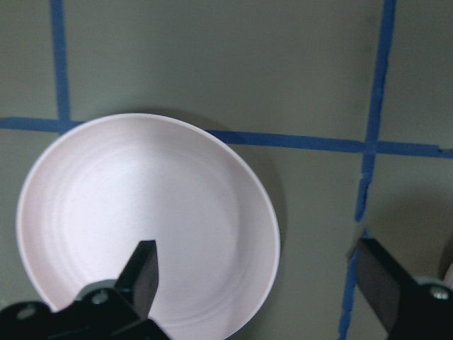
wrist image vertical delta from the gripper axis to the plate at (126,178)	up: 1.0 centimetres
distance from camera to the plate at (126,178)	25.9 centimetres
the plate at (126,178) lateral side vs the fingertips	left
